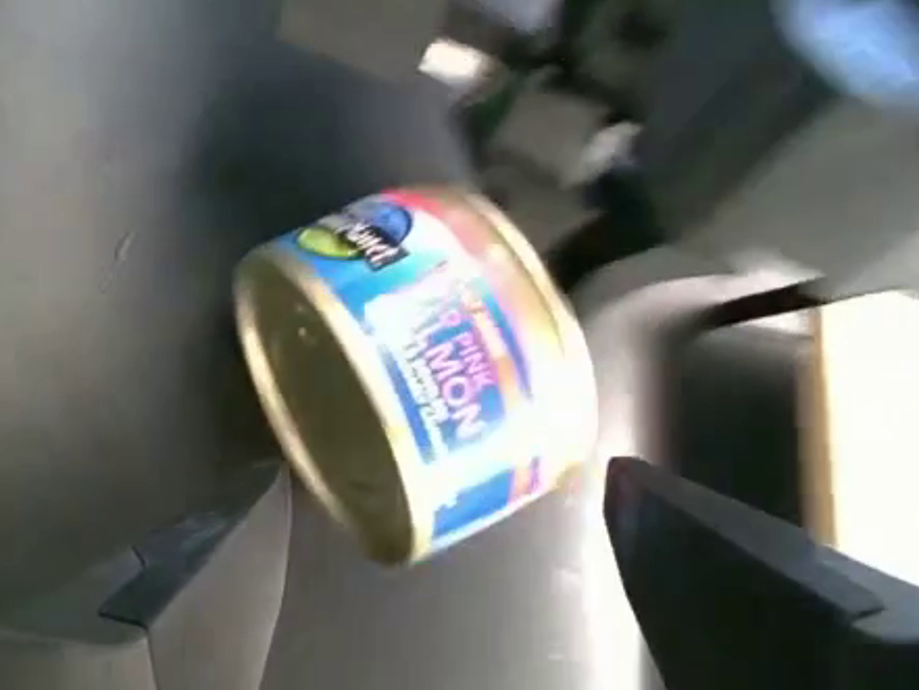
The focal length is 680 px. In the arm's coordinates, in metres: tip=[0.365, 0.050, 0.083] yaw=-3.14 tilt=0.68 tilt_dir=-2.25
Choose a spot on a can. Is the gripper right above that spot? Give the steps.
Can: pixel (413, 370)
Going straight down, the gripper lands at: (418, 487)
Offset right in the image ≈ -0.003 m
Offset up in the image ≈ 0.021 m
Image right, in the arm's axes = (cos(yaw), sin(yaw)) = (cos(-3.14), sin(-3.14)) = (-1.000, -0.002)
Image up, in the arm's axes = (-sin(yaw), cos(yaw)) = (0.002, -1.000)
Move = offset right × image right + offset up × image up = -0.003 × (-1.000, -0.002) + 0.021 × (0.002, -1.000) = (0.003, -0.021) m
New position = tip + move = (0.365, 0.050) + (0.003, -0.021) = (0.368, 0.029) m
Length of the move = √(0.003² + (-0.021)²) = 0.021 m
Lined up (within 0.02 m)? 0.021 ≥ 0.02, so no
